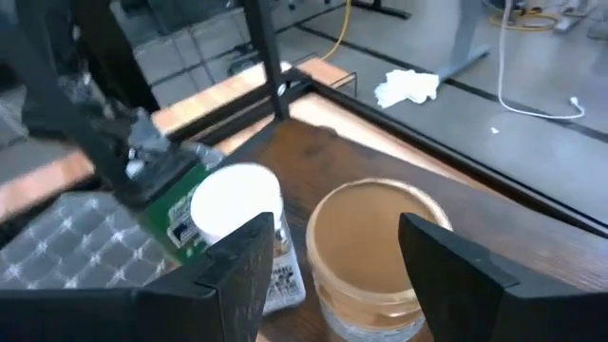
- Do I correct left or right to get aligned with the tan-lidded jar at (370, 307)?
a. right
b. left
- a. right
